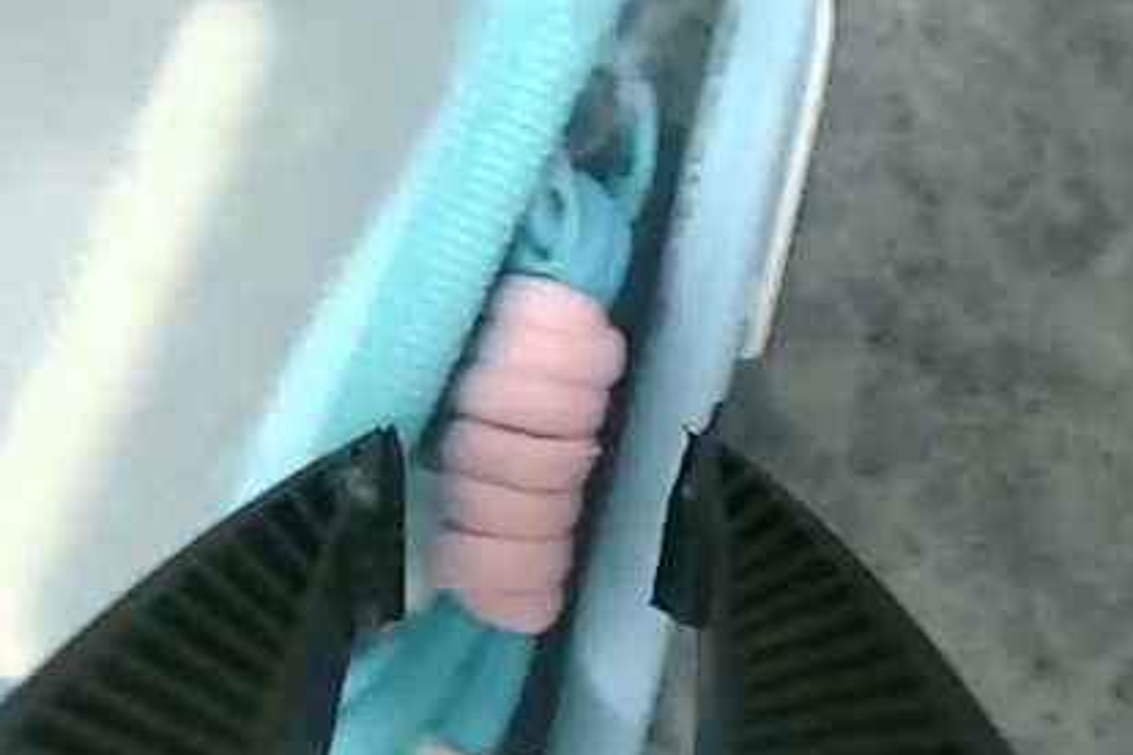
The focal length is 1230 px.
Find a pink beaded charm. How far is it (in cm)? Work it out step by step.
Position in the image: (526, 447)
Opposite edges: (477, 614), (561, 285)
Apparent span = sqrt((561 - 477)**2 + (614 - 285)**2) = 340 px
Actual span ~ 3.7 cm
Distance = focal length * actual span / apparent span = 1230 * 3.7 / 340 = 13.4 cm
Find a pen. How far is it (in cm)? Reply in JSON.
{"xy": [756, 146], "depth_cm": 14.1}
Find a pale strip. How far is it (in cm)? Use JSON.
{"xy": [124, 255], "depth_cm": 14.3}
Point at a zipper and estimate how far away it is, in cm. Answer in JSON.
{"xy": [526, 91], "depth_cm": 13.0}
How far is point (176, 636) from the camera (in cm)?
9.6
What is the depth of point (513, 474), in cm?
13.4
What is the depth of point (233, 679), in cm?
9.4
